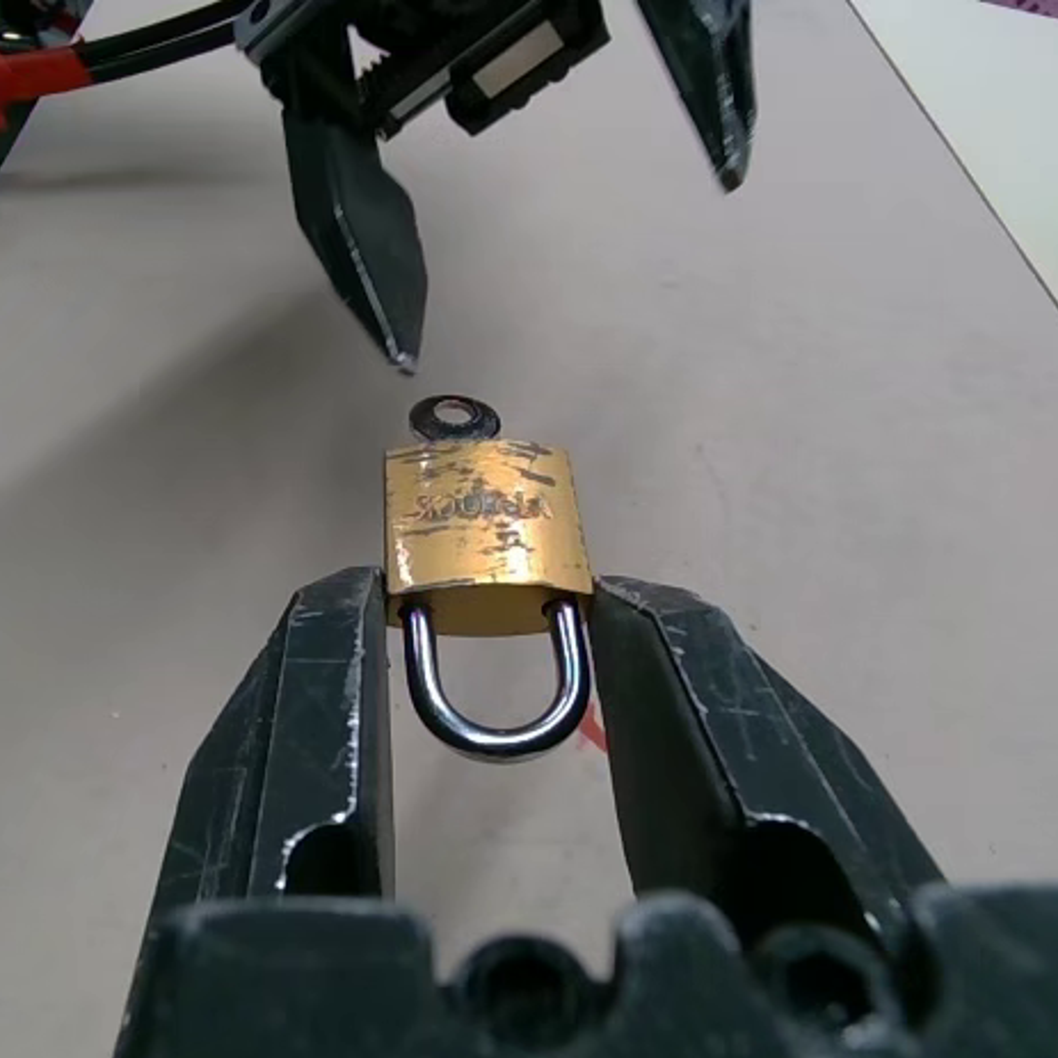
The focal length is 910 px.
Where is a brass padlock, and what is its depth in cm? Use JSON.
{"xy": [485, 538], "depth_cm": 10.4}
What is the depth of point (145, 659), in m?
0.191
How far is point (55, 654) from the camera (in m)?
0.188
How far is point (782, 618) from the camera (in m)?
0.236
